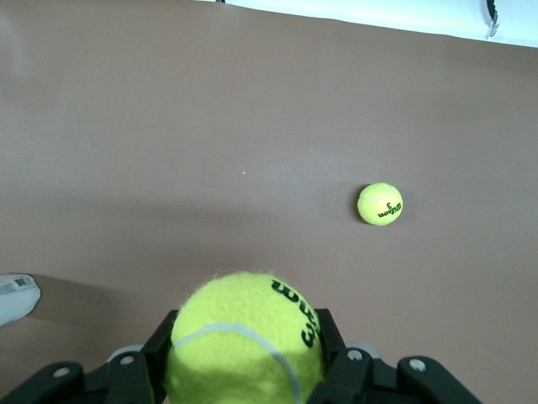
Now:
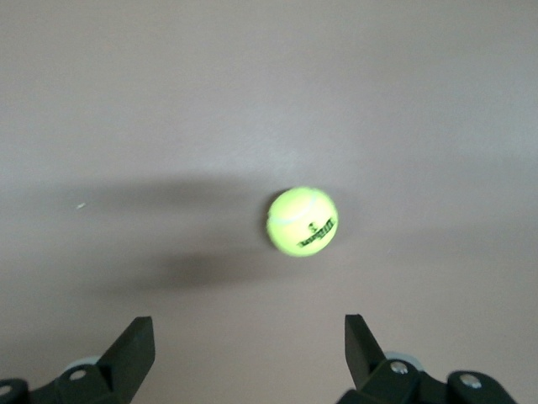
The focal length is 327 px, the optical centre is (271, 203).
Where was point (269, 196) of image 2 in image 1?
[360, 186]
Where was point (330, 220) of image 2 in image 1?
[399, 204]
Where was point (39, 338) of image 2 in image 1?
[206, 250]
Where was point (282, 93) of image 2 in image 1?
[377, 124]
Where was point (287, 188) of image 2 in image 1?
[372, 183]
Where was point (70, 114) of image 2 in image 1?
[250, 118]
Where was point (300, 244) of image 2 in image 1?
[379, 215]
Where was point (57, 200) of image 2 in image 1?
[232, 168]
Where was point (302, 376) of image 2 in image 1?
[361, 309]
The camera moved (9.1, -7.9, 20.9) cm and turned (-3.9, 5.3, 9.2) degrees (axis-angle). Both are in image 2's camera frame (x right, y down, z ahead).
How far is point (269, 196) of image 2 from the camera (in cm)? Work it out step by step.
Match in image 1: (360, 186)
Lens distortion: small
Without the rotation = (360, 186) rotated by (3.9, -5.3, -9.2) degrees = (323, 153)
Shift in x = 323 - 269 = 54 px
Pixels from centre = 323 - 271 = 52 px
Depth = (focal length × move right - pixels from centre × move ahead) / shift = (327 × 9.1 - 52 × 20.9) / 54 = (2975.7 - 1086.8) / 54 = 1888.9 / 54 = 35.0 cm
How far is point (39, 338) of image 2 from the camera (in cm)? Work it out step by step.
Match in image 1: (206, 250)
Lens distortion: small
Without the rotation = (206, 250) rotated by (3.9, -5.3, -9.2) degrees = (181, 241)
Shift in x = 181 - 39 = 142 px
Pixels from centre = 181 - 271 = -90 px
Depth = (focal length × move right - pixels from centre × move ahead) / shift = (327 × 9.1 - (-90) × 20.9) / 142 = (2975.7 - (-1881)) / 142 = 4856.7 / 142 = 34.2 cm
